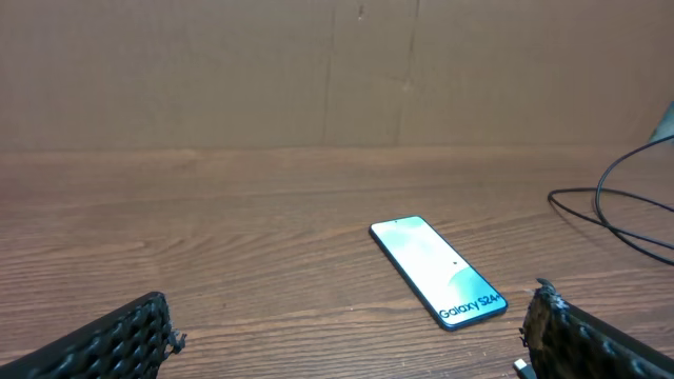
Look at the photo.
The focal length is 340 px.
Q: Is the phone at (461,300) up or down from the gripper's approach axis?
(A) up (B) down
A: (B)
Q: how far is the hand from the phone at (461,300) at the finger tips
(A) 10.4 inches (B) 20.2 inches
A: (A)
